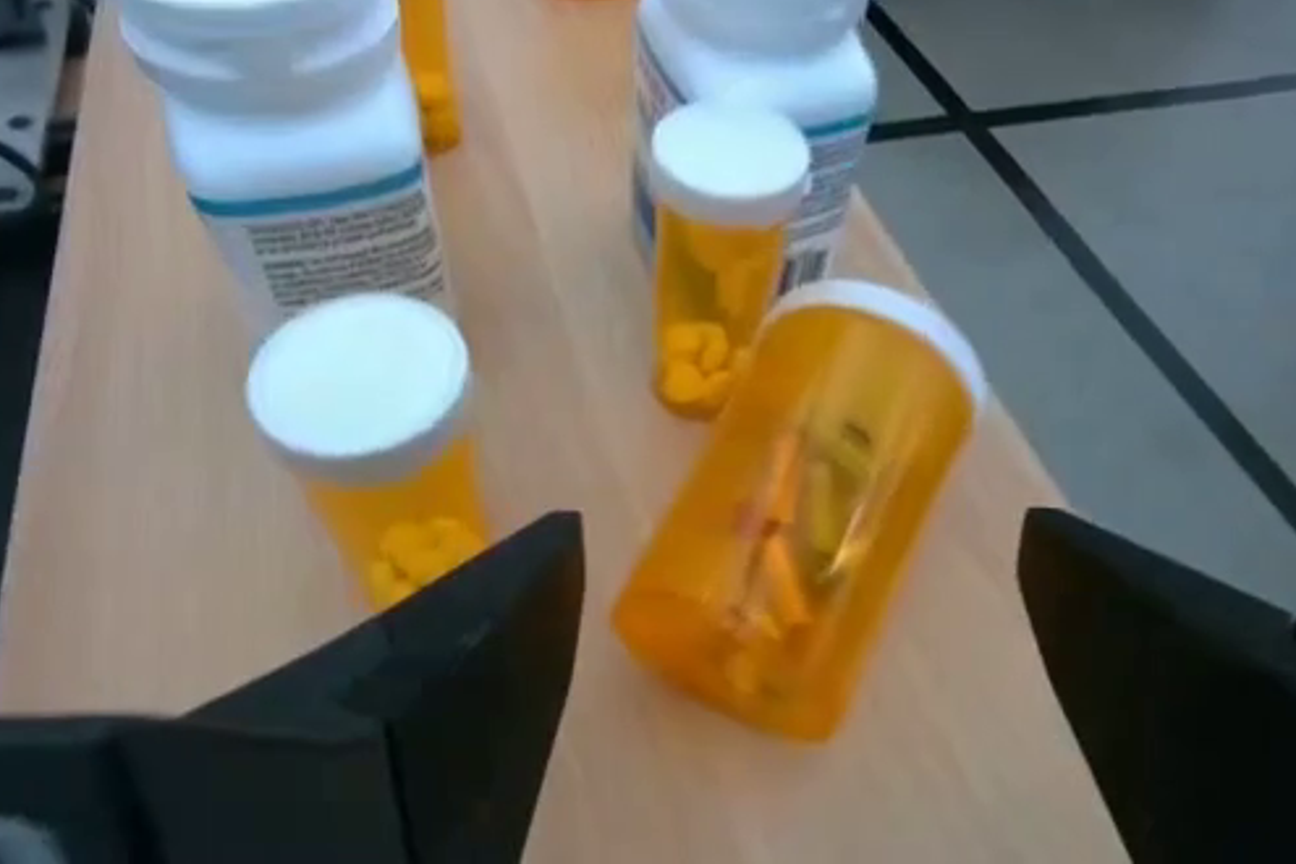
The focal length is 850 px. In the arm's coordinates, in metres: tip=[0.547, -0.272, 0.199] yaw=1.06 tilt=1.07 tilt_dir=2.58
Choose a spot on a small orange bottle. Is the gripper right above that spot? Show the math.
Small orange bottle: at (752, 603)
Going straight down, the gripper lands at: (783, 594)
Error right in the image ≈ -0.005 m
Error up in the image ≈ -0.002 m
Image right, in the arm's axes = (cos(yaw), sin(yaw)) = (cos(1.06), sin(1.06)) = (0.489, 0.872)
Image up, in the arm's axes = (-sin(yaw), cos(yaw)) = (-0.872, 0.489)
Move = error right · image right + error up · image up = -0.005 · (0.489, 0.872) + (-0.002) · (-0.872, 0.489) = (-0.001, -0.005) m
New position = tip + move = (0.547, -0.272) + (-0.001, -0.005) = (0.546, -0.277) m
Distance to move = √((-0.001)² + (-0.005)²) = 0.005 m
Lined up (within 0.02 m)? 0.005 < 0.02, so yes
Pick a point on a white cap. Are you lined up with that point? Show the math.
White cap: at (357, 388)
Going straight down, the gripper lands at: (783, 594)
Error right in the image ≈ -0.056 m
Error up in the image ≈ 0.010 m
Image right, in the arm's axes = (cos(yaw), sin(yaw)) = (cos(1.06), sin(1.06)) = (0.489, 0.872)
Image up, in the arm's axes = (-sin(yaw), cos(yaw)) = (-0.872, 0.489)
Move = error right · image right + error up · image up = -0.056 · (0.489, 0.872) + 0.010 · (-0.872, 0.489) = (-0.036, -0.044) m
New position = tip + move = (0.547, -0.272) + (-0.036, -0.044) = (0.511, -0.316) m
Distance to move = √((-0.036)² + (-0.044)²) = 0.057 m
Lined up (within 0.02 m)? 0.057 ≥ 0.02, so no
